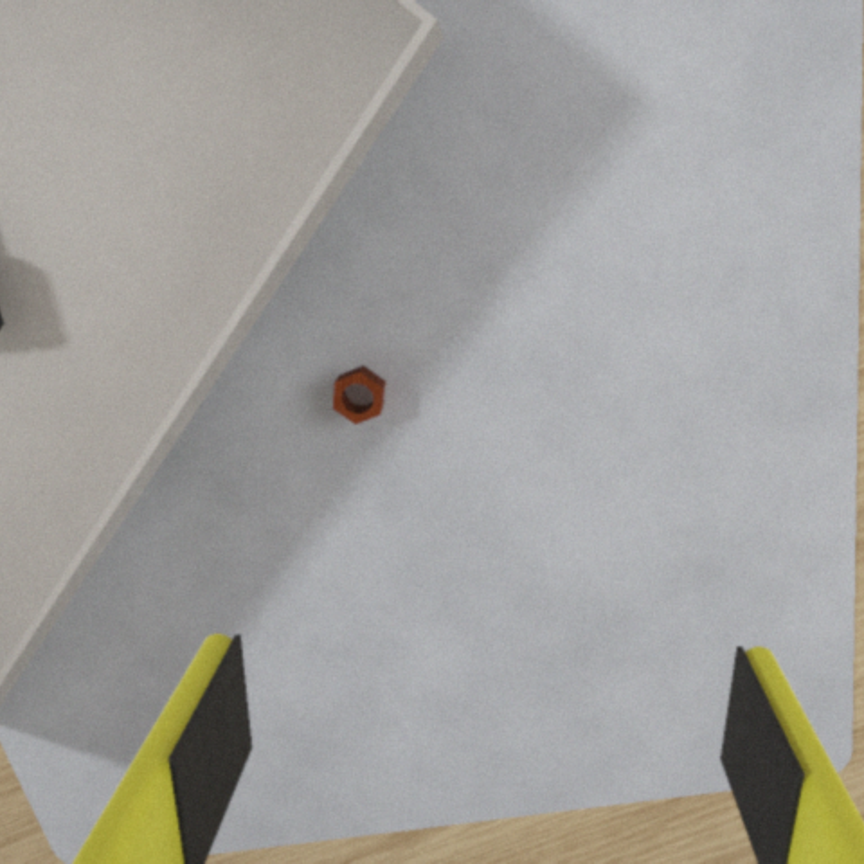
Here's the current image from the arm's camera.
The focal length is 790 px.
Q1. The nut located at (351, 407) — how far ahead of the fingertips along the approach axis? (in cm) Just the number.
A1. 15.3

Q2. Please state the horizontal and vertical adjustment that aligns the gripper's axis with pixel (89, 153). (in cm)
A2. left 12.2 / up 7.6

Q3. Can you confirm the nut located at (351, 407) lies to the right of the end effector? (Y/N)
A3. N.

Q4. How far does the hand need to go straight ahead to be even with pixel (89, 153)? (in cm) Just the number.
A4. 15.1

